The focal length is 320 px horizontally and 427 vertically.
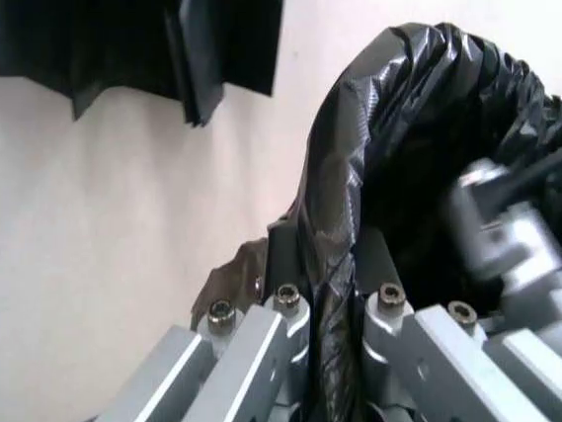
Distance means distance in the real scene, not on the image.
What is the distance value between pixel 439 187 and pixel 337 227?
104 millimetres

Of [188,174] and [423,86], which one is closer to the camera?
[423,86]

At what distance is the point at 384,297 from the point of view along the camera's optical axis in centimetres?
8.6

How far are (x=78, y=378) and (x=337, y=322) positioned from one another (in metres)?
0.46

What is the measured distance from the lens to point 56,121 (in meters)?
0.33

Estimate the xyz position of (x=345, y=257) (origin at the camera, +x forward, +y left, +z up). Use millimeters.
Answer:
(97, -20, -11)

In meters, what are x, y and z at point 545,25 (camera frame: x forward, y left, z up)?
(0.893, -0.766, 0.402)

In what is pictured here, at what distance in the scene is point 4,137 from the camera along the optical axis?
0.31 meters

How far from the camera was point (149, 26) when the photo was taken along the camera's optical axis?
32.7cm

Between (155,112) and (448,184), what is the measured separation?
328mm

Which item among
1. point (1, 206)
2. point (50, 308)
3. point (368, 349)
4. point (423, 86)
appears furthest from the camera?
point (50, 308)

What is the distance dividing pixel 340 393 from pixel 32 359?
437 millimetres

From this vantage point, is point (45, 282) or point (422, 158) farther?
point (45, 282)

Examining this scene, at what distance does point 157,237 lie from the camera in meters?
0.43

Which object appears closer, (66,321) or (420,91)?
(420,91)

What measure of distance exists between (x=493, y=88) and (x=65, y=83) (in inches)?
14.05

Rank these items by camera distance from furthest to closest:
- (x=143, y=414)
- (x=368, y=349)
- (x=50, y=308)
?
1. (x=50, y=308)
2. (x=368, y=349)
3. (x=143, y=414)

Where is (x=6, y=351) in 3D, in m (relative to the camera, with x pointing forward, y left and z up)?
(0.363, 0.310, -0.119)

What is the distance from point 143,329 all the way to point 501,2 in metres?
0.92

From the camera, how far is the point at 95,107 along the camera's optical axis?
34.6 cm

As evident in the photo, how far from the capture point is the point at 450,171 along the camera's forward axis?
172 millimetres

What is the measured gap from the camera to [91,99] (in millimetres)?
302

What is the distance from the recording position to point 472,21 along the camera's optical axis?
690mm
